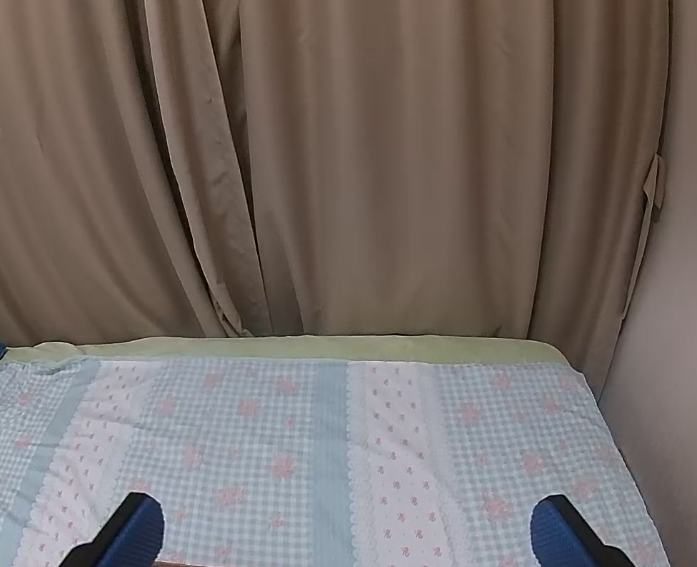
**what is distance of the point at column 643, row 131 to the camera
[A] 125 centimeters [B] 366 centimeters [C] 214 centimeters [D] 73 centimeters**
[D] 73 centimeters

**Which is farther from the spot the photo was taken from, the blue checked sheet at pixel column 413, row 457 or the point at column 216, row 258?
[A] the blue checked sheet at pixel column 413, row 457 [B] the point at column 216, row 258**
[B] the point at column 216, row 258

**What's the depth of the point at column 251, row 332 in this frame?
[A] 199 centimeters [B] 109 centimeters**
[B] 109 centimeters

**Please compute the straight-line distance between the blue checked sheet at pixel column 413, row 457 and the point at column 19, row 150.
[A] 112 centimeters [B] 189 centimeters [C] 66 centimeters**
[A] 112 centimeters

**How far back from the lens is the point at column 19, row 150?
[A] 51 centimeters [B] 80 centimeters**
[B] 80 centimeters

